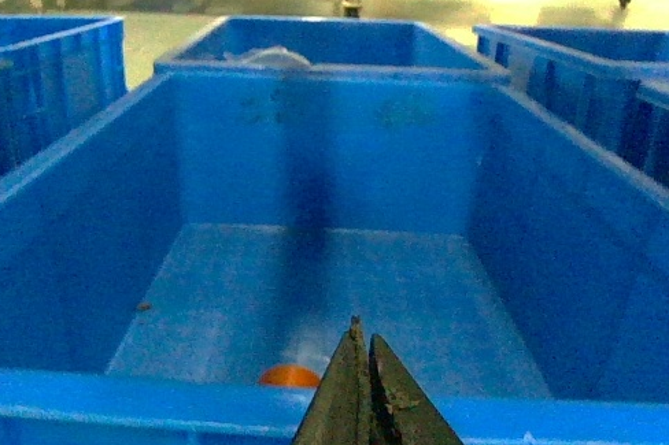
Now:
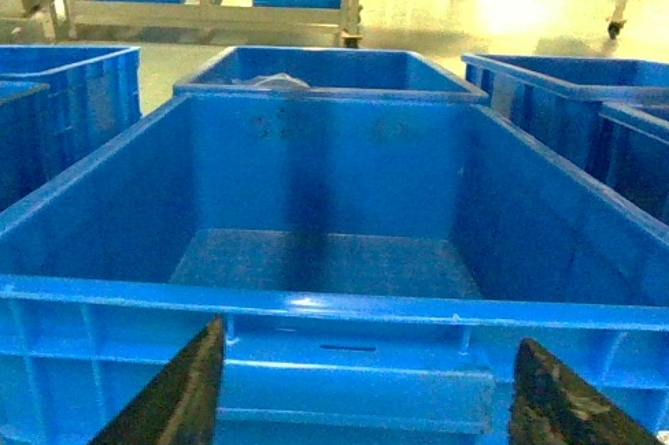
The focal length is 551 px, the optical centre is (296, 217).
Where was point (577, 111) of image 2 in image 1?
[610, 91]
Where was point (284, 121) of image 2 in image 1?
[279, 103]
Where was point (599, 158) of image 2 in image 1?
[632, 142]
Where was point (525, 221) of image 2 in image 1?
[563, 227]
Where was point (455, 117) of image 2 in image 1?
[474, 99]
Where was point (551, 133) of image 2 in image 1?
[579, 116]
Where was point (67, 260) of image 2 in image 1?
[3, 295]
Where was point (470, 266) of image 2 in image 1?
[489, 268]
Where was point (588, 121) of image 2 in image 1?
[622, 102]
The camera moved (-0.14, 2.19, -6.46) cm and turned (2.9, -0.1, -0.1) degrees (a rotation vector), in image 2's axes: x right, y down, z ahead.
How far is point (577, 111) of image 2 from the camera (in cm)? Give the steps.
Match in image 1: (610, 91)
Lens distortion: small
Without the rotation = (610, 91) rotated by (-2.9, 0.1, 0.1) degrees = (608, 120)
Shift in x = 608 - 577 = 31 px
Pixels from centre = 608 - 296 = 312 px
Depth = (focal length * move right - pixels from centre * move ahead) / shift = (551 * (-0.14) - 312 * (-6.46)) / 31 = (-77.14 - (-2015.52)) / 31 = 1938.38 / 31 = 62.5 cm
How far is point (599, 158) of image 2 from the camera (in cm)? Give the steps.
Match in image 1: (632, 142)
Lens distortion: small
Without the rotation = (632, 142) rotated by (-2.9, 0.1, 0.1) degrees = (632, 171)
Shift in x = 632 - 599 = 33 px
Pixels from centre = 632 - 296 = 336 px
Depth = (focal length * move right - pixels from centre * move ahead) / shift = (551 * (-0.14) - 336 * (-6.46)) / 33 = (-77.14 - (-2170.56)) / 33 = 2093.42 / 33 = 63.4 cm
